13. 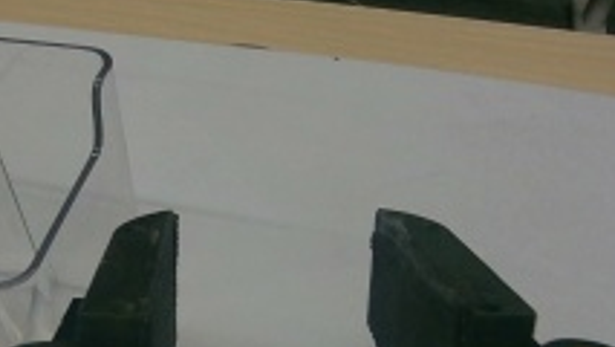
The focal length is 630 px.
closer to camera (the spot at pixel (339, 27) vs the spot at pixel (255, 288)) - The spot at pixel (255, 288)
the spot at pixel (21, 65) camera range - 0.169 meters
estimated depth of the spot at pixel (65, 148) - 0.190 meters
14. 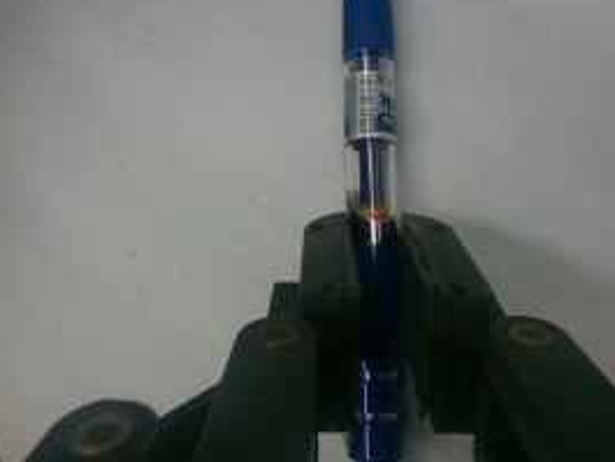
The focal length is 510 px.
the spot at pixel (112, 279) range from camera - 0.150 meters
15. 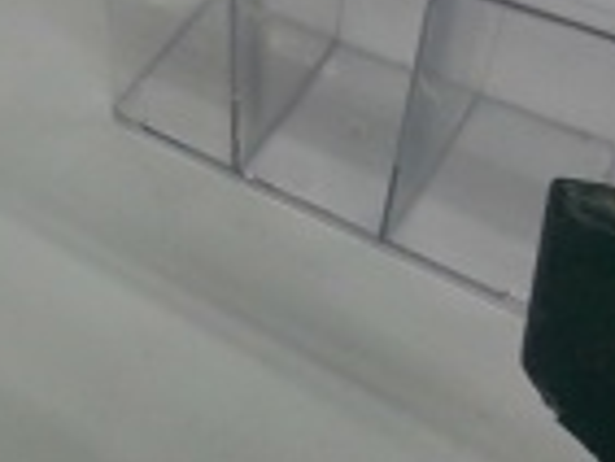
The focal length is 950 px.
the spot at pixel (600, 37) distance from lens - 0.165 meters
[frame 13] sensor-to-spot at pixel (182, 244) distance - 0.235 meters
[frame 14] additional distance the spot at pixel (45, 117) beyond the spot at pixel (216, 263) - 0.035 meters
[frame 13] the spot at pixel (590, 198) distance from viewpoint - 0.266 meters
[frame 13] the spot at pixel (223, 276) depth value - 0.225 meters
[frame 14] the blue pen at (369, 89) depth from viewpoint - 0.091 meters
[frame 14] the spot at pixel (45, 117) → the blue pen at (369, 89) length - 0.126 meters
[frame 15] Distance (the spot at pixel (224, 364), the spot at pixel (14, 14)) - 0.135 meters
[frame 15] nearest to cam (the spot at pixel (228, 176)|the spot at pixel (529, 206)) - The spot at pixel (529, 206)
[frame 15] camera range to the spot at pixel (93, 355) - 0.221 meters
